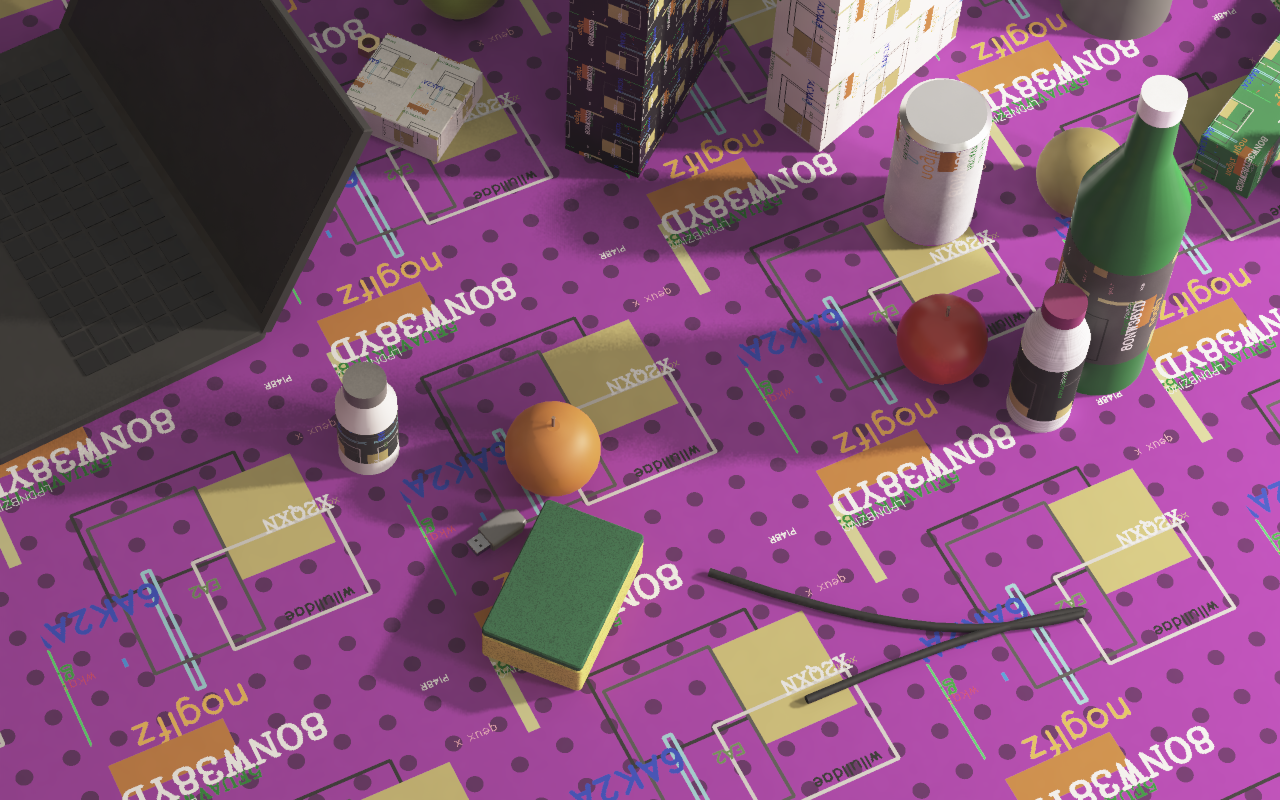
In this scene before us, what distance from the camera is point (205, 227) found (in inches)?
91.84

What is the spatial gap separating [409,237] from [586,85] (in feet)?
0.562

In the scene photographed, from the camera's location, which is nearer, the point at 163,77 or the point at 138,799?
the point at 138,799

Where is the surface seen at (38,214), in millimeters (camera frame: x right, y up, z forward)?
(-436, 134, 2345)

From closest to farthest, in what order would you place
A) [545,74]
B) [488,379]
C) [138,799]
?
[138,799] → [488,379] → [545,74]

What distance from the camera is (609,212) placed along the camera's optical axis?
2381mm

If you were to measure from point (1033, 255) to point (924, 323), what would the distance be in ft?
0.482

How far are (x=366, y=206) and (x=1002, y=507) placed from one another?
0.517 metres

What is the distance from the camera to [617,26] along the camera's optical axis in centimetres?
226.4

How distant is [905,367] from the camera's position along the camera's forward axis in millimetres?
2317

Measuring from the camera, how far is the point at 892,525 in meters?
2.246

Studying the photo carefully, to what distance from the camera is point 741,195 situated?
239.4 centimetres

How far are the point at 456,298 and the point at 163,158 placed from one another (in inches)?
9.45

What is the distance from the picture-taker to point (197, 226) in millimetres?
2341

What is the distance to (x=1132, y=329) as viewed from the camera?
7.358ft

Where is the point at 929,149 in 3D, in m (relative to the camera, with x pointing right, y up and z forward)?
(0.204, 0.176, 2.276)

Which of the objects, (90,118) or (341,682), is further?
(90,118)

